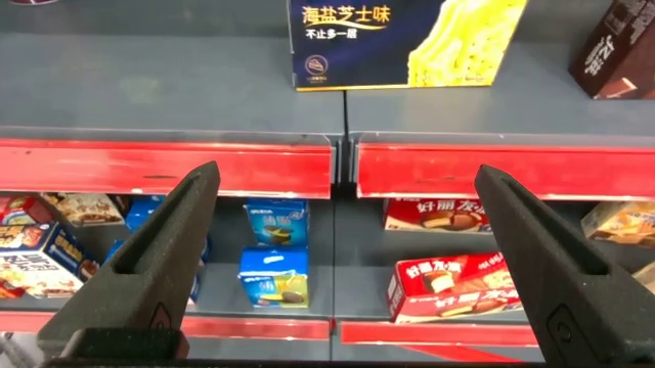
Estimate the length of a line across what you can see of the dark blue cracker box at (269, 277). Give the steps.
True size ≈ 9.7 cm
Edge pixels: (238, 277), (307, 277)
Apparent size = 307 - 238 = 69 px
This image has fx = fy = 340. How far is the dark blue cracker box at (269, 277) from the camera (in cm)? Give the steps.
Distance = focal length * true size / apparent size = 340 * 9.7 / 69 = 47.8 cm
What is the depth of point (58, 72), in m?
0.29
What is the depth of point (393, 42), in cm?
25.4
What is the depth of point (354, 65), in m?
0.27
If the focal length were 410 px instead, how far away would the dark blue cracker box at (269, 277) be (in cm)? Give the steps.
Distance = focal length * true size / apparent size = 410 * 9.7 / 69 = 57.6 cm
